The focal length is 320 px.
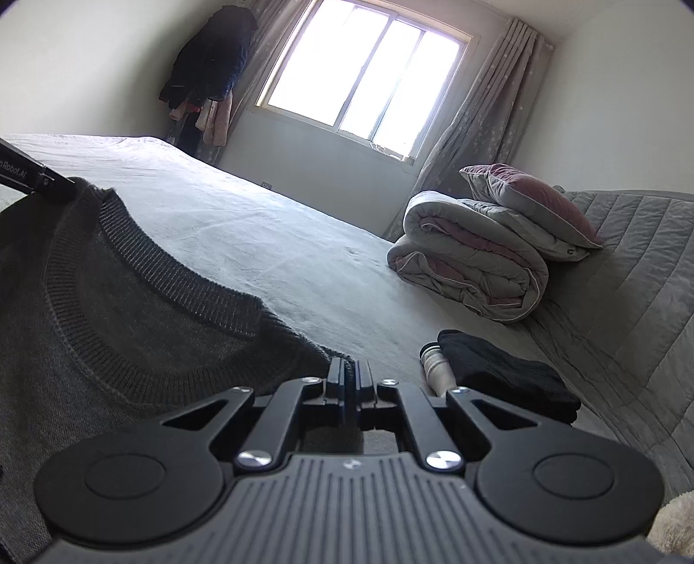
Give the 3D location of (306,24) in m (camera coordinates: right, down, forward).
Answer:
(-0.363, -2.254, 2.062)

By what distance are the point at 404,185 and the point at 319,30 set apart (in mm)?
1591

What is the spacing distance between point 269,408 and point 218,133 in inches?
102.55

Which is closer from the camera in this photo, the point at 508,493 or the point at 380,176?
the point at 508,493

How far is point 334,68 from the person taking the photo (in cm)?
221.6

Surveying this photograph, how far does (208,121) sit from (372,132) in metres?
1.302

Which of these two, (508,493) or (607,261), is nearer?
(508,493)

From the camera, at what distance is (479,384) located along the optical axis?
30.5 cm

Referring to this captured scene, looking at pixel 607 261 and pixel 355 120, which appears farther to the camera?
pixel 355 120

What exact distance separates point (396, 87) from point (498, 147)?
0.942 m

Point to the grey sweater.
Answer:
[108, 312]

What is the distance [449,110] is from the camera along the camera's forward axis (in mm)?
2095

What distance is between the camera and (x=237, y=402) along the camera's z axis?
0.078m

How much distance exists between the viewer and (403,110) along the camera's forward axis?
7.549 ft

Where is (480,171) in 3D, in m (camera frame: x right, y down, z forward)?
(0.529, -0.468, 1.164)

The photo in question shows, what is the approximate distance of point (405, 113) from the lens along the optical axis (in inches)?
91.01

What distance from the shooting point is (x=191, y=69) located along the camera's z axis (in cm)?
173.9

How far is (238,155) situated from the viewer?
2338mm
